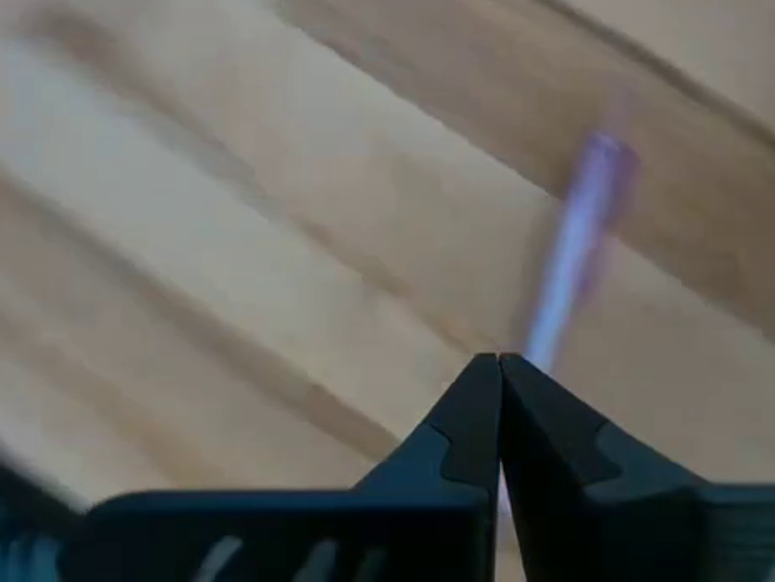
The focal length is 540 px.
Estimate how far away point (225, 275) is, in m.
0.170
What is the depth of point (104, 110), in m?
0.164
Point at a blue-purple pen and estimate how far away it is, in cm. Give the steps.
Pixel: (577, 247)
Edge pixels: (554, 243), (598, 259)
Span in the image = sqrt((598 - 554)**2 + (259 - 243)**2) = 47 px
Real span ~ 1.3 cm
Distance = focal length * real span / span in the image = 540 * 1.3 / 47 = 14.9 cm
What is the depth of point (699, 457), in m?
0.162
